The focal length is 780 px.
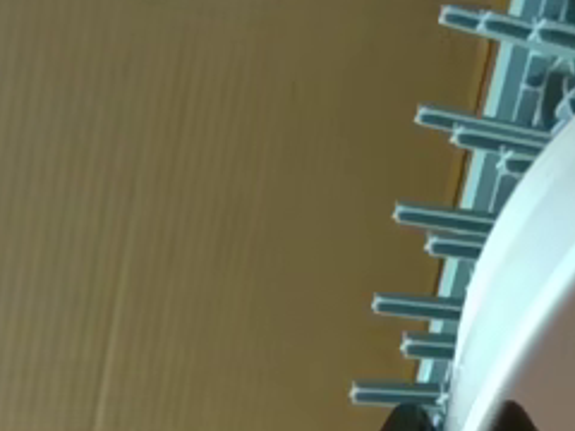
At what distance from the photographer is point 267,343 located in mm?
571

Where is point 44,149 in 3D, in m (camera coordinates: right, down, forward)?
(-0.146, -0.042, 0.515)

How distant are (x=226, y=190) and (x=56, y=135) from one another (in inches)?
4.28

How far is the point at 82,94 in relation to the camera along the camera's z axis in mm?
510

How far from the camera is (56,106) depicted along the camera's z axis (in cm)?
50.9

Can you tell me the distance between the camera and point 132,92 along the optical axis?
1.688ft

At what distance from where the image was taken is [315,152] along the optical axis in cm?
54.2

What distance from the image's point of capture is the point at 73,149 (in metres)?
0.518

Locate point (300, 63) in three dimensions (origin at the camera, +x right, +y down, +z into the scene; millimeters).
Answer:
(10, -102, 526)

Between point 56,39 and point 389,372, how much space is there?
32.4 centimetres

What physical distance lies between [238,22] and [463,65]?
0.160m

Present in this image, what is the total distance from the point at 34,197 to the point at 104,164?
0.045 meters

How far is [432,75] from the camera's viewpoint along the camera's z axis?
0.541 meters

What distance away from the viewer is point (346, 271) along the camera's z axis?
0.567m

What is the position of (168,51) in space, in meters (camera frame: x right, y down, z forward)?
(-0.073, -0.104, 0.511)

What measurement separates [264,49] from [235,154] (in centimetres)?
7.2

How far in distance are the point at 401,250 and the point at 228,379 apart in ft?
0.497

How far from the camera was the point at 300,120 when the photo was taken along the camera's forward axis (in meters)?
0.535
